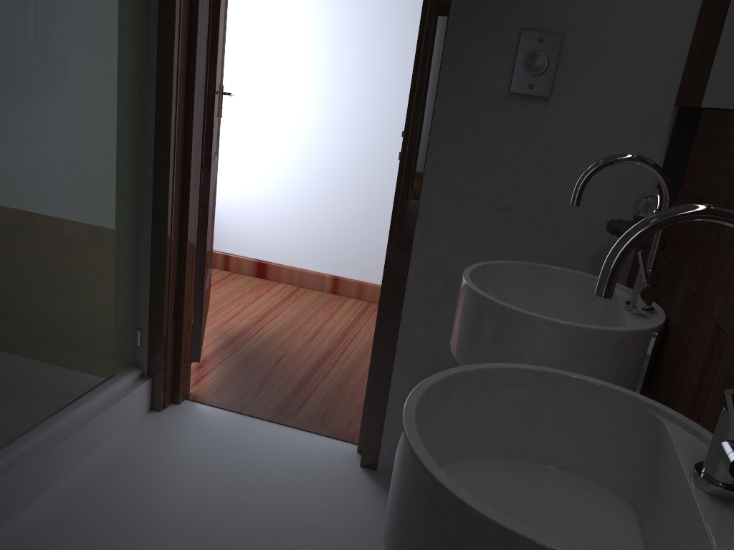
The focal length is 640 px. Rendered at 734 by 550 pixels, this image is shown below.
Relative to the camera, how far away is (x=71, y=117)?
169 centimetres

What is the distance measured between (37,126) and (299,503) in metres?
1.27

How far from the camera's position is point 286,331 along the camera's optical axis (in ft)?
10.2

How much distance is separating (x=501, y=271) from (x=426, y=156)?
0.47 m

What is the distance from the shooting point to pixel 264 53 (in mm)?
3460

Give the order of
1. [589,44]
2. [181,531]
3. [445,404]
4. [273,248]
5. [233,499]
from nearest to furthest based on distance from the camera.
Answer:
[445,404] < [589,44] < [181,531] < [233,499] < [273,248]

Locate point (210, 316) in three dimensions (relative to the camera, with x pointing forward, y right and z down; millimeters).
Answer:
(3163, -779, 205)

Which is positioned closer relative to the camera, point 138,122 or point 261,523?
point 261,523

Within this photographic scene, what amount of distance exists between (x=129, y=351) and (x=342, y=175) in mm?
1711

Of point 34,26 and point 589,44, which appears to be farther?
point 589,44

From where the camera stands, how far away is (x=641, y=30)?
1587 millimetres

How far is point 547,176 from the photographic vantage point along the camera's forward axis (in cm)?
173

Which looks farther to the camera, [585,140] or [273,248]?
[273,248]

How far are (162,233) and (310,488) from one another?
3.12 ft

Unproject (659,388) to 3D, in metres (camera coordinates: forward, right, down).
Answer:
(1.22, 0.56, 0.22)

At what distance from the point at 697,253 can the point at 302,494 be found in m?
1.33

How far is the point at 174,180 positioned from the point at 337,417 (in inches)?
41.1

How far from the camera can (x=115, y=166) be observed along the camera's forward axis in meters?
1.91

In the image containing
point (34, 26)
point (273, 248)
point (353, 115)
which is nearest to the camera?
point (34, 26)

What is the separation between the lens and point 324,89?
11.2ft

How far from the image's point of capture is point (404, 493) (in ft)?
2.32

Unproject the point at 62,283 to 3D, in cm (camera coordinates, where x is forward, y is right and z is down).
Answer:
(178, -86, 2)

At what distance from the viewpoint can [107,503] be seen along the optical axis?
5.91 ft
